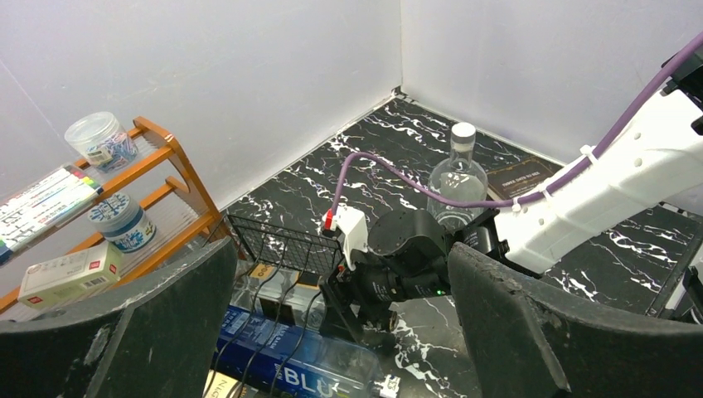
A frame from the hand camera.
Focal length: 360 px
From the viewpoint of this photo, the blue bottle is 0.452 m away.
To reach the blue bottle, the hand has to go left.
